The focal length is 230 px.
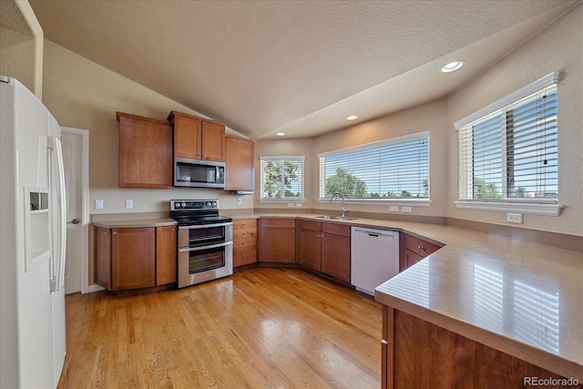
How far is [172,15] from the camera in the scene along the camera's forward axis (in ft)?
6.31

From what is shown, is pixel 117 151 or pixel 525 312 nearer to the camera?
pixel 525 312

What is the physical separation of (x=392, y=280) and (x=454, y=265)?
429mm

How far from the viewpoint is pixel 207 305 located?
249 centimetres

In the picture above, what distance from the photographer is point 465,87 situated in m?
2.33

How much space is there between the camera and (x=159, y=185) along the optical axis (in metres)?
3.07

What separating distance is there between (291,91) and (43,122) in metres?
2.08

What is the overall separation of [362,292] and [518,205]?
1798 mm

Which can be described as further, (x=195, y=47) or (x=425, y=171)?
(x=425, y=171)

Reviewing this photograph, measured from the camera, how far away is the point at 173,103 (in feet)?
11.6

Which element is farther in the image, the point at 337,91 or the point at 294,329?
the point at 337,91

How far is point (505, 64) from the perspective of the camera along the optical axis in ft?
6.07

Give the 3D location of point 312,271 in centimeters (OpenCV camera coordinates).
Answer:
(34, 122, 357)

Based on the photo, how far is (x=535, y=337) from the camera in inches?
21.0

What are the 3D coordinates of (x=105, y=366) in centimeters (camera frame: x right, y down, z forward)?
(-132, 122, 160)

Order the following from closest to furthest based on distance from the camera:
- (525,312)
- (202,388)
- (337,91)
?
(525,312), (202,388), (337,91)

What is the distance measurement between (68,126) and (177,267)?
218 centimetres

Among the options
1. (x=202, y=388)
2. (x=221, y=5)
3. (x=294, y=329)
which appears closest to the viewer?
(x=202, y=388)

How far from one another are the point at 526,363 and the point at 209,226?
10.3ft

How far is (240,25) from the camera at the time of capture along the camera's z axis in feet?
6.00

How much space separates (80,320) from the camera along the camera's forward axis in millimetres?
2199

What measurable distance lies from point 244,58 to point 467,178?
2591mm

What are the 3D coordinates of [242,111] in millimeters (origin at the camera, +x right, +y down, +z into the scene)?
(-720, -1225, 3338)
